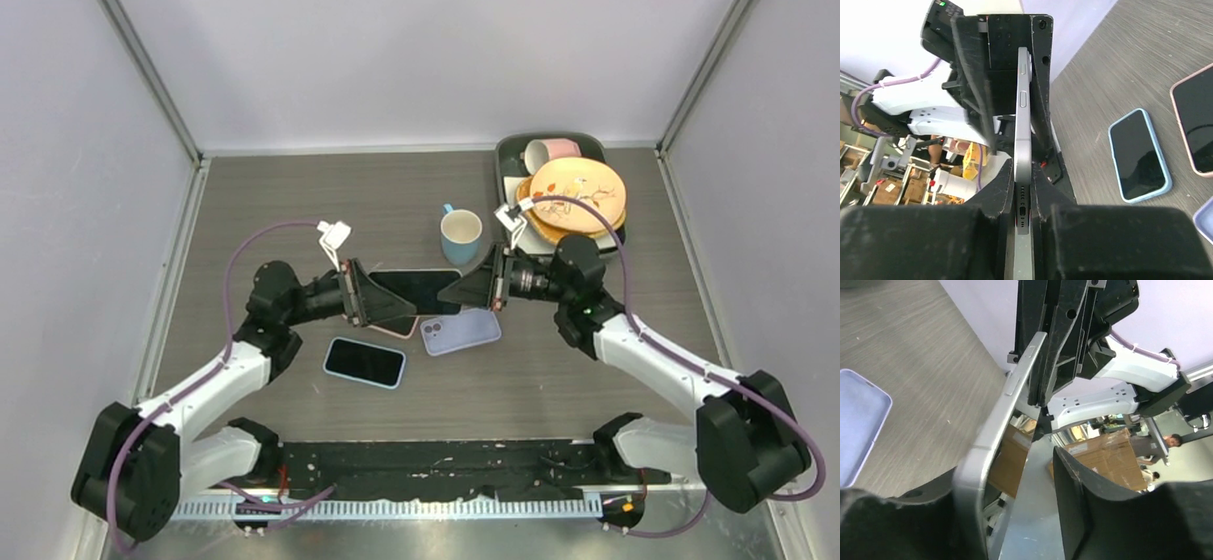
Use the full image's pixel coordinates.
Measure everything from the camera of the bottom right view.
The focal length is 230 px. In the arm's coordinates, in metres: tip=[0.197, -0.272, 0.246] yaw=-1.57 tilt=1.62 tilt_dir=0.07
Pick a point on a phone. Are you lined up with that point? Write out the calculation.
Phone: at (1009, 397)
Spot straight below the gripper: (841, 525)
Offset right in the picture ≈ -0.052 m, ignoring height (the point only appears right of the landing spot because of the viewpoint)
Offset up in the picture ≈ -0.020 m, ignoring height (the point only appears above the landing spot because of the viewpoint)
Picture right, in the arm's axes = (cos(yaw), sin(yaw)) = (cos(-1.57), sin(-1.57)) = (0.001, -1.000)
Picture up, in the arm's axes = (-sin(yaw), cos(yaw)) = (1.000, 0.001)
Move = offset right × picture right + offset up × picture up = -0.052 × (0.001, -1.000) + (-0.020) × (1.000, 0.001) = (-0.020, 0.052) m
New position = tip + move = (0.197, -0.272) + (-0.020, 0.052) = (0.177, -0.220) m
Length of the move = √((-0.020)² + 0.052²) = 0.056 m
Lined up (within 0.02 m)? 0.056 ≥ 0.02, so no
